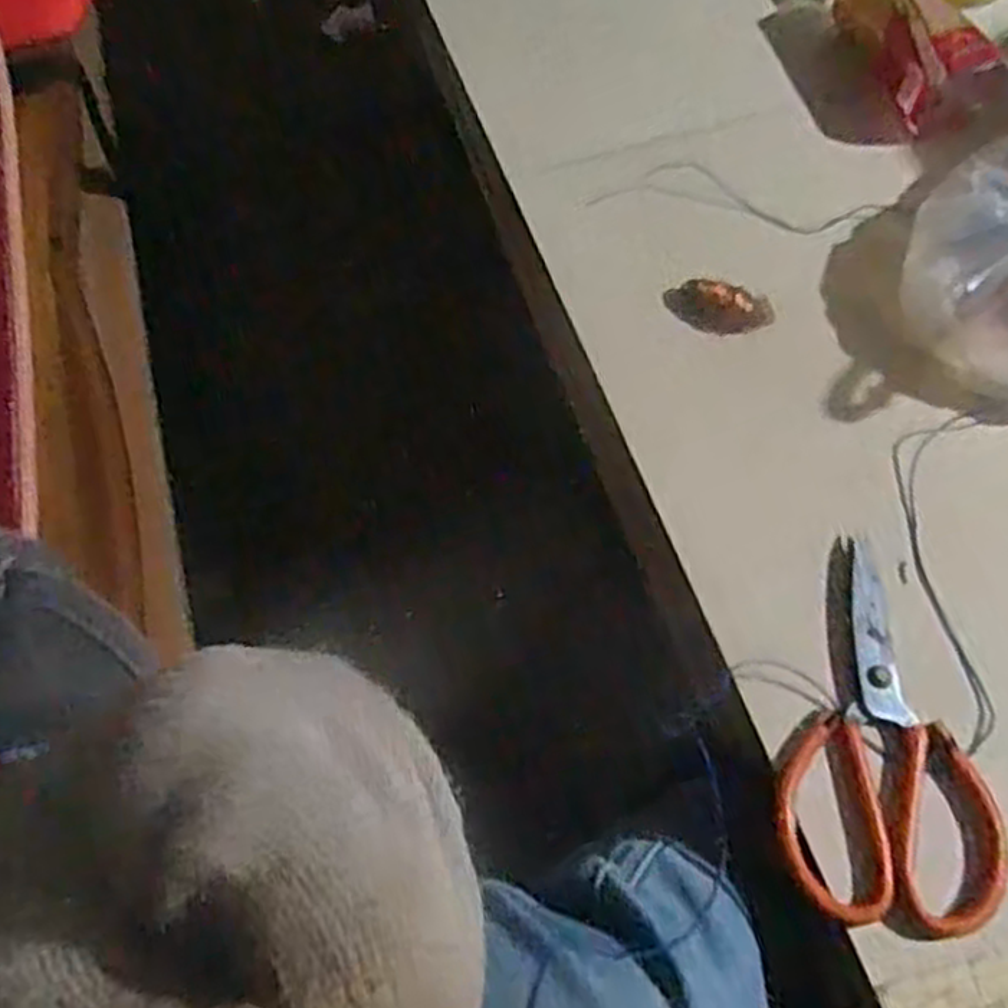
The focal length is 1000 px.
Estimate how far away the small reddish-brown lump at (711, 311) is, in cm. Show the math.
Edges: (663, 297), (773, 317)
Physical span: about 7.4 cm
Span in pixels = sqrt((773 - 663)^2 + (317 - 297)^2) = 112 px
Depth = focal length * physical span / span in pixels = 1000 * 7.4 / 112 = 66.1 cm
